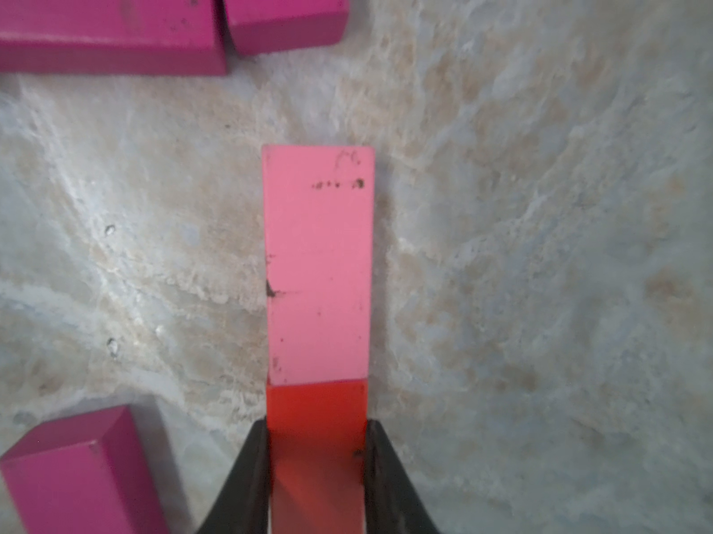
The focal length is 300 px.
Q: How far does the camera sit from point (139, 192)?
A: 3.1 inches
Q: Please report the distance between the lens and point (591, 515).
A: 5.5 inches
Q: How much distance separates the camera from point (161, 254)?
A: 3.2 inches
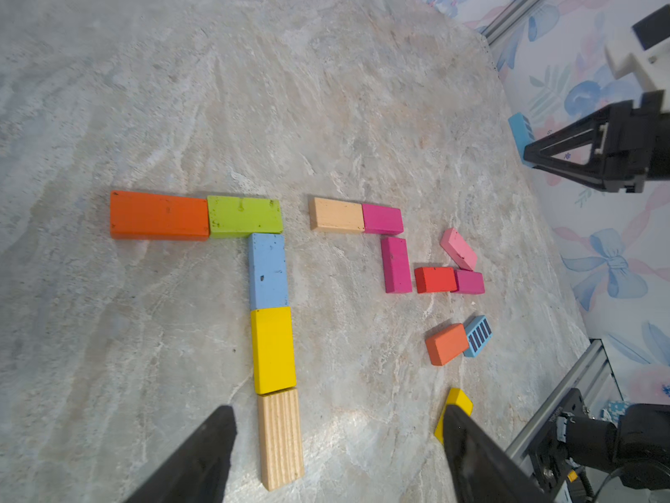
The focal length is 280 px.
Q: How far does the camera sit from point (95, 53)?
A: 8.9 inches
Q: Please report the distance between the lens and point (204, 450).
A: 2.9 inches
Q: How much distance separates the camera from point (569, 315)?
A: 21.8 inches
